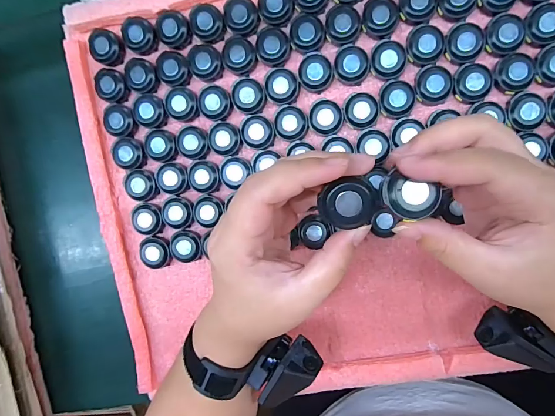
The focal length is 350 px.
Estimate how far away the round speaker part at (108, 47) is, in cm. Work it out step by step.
Opposite edges: (106, 29), (106, 66)
Actual size ≈ 3.3 cm
Size in pixels = 66 - 29 = 37 px
Distance from the camera = focal length × actual size / size in pixels = 350 × 3.3 / 37 = 31.2 cm
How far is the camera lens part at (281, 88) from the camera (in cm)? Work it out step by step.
Opposite edges: (281, 68), (281, 104)
Actual size ≈ 3.1 cm
Size in pixels = 104 - 68 = 36 px
Distance from the camera = focal length × actual size / size in pixels = 350 × 3.1 / 36 = 30.1 cm
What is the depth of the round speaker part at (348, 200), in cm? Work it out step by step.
Opposite edges: (317, 205), (379, 205)
Actual size ≈ 3.2 cm
Size in pixels = 379 - 317 = 62 px
Distance from the camera = focal length × actual size / size in pixels = 350 × 3.2 / 62 = 18.1 cm
